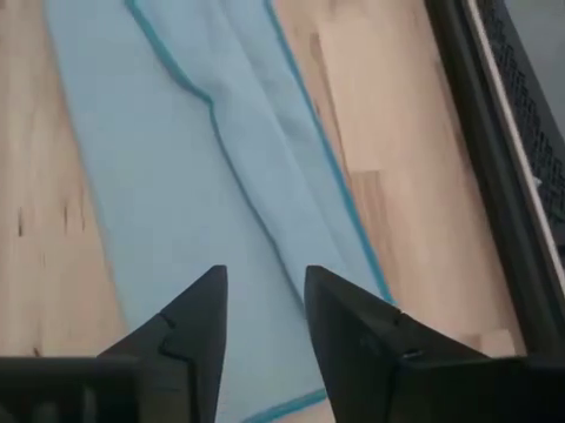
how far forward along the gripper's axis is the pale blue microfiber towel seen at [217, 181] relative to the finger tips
14.4 cm.
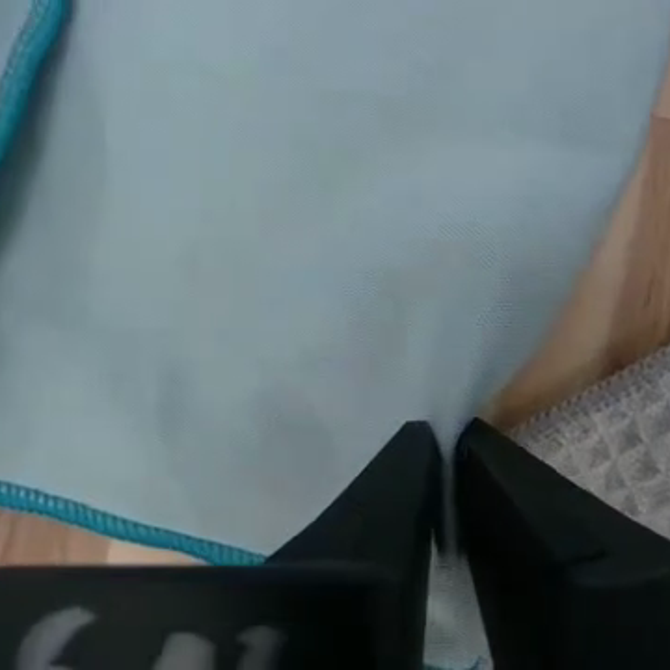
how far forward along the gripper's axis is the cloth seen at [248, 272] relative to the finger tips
3.1 cm.
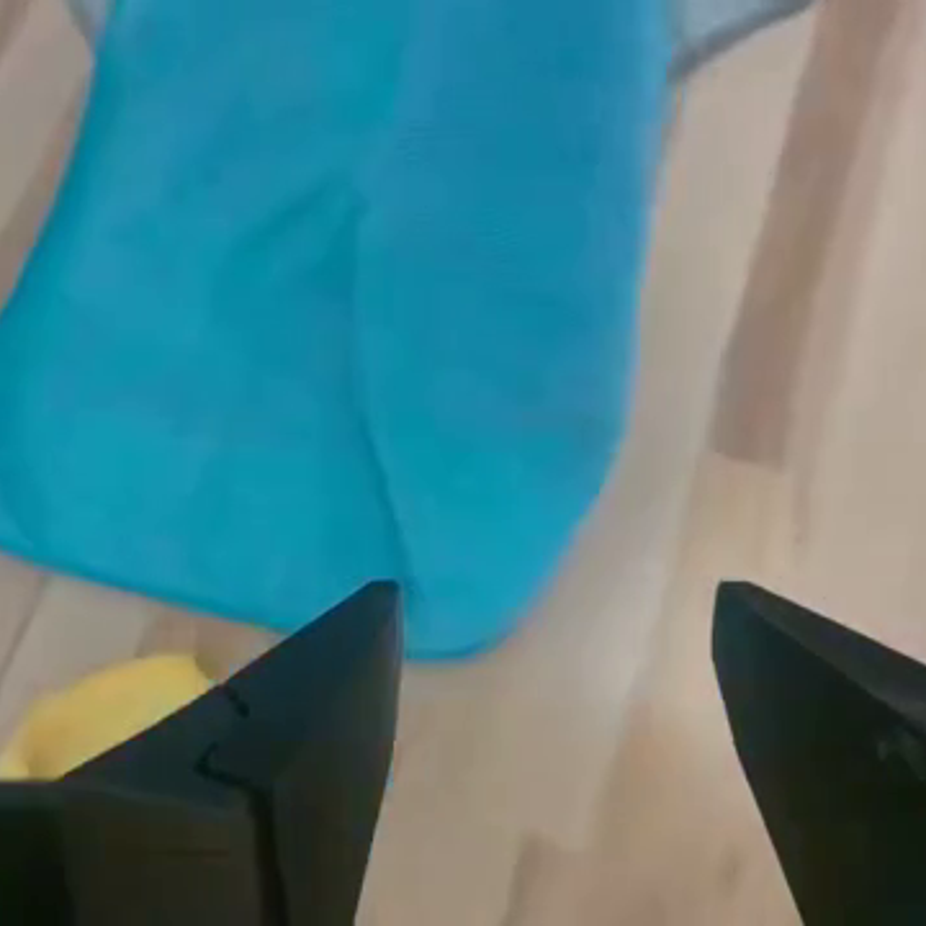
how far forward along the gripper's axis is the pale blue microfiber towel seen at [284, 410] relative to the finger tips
21.2 cm.
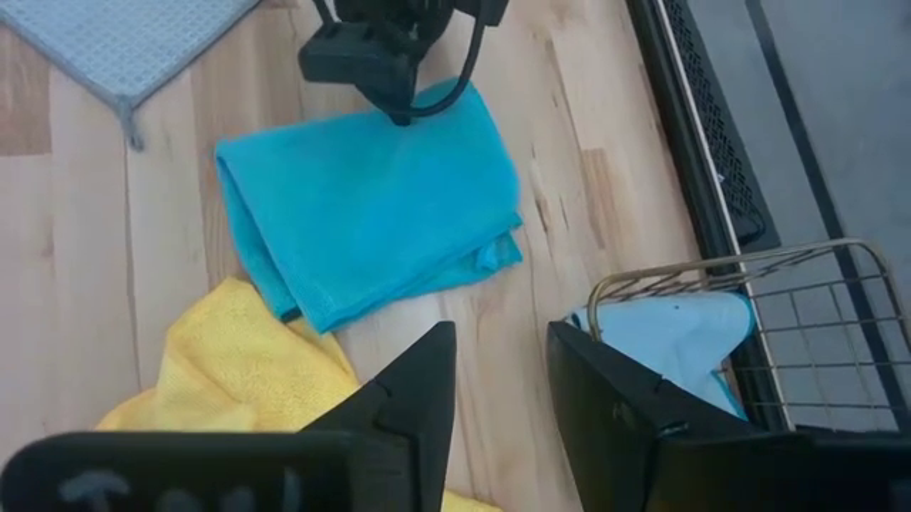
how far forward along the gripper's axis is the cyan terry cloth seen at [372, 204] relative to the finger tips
22.8 cm.
